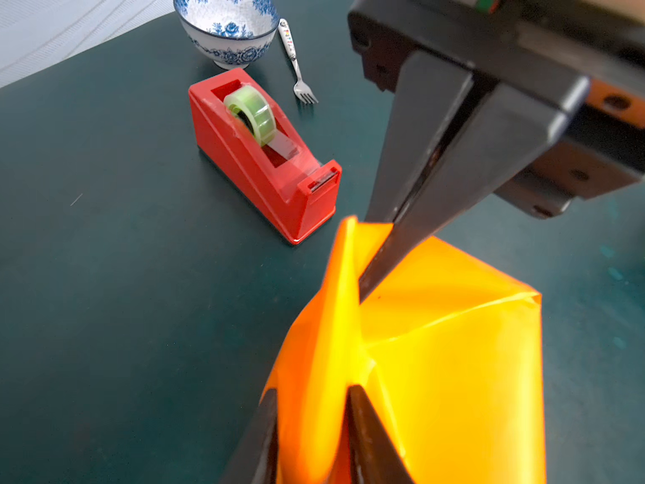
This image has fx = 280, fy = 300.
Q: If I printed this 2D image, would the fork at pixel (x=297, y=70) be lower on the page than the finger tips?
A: no
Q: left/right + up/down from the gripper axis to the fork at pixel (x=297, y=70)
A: left 1.9 centimetres and up 11.2 centimetres
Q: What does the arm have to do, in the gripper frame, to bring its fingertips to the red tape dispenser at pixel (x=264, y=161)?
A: left 4.0 centimetres, up 3.7 centimetres and forward 18.4 centimetres
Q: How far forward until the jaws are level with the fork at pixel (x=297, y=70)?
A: approx. 38.4 centimetres
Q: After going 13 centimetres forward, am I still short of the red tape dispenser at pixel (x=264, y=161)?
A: yes
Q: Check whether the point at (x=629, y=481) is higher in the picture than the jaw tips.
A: no
